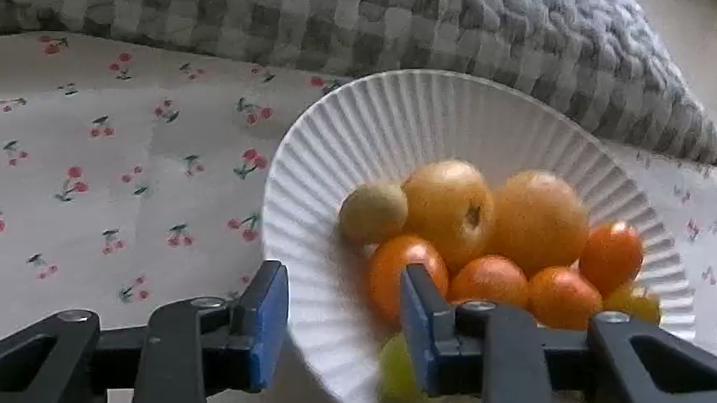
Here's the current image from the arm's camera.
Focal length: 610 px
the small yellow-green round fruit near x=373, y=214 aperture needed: 0.03 m.
